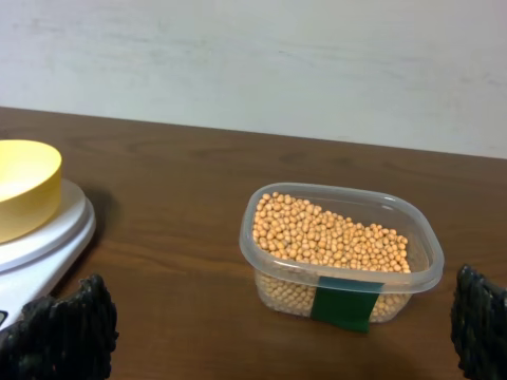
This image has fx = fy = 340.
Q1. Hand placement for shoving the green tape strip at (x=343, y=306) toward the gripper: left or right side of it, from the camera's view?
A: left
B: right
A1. B

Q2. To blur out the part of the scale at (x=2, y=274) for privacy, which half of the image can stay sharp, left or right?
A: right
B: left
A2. A

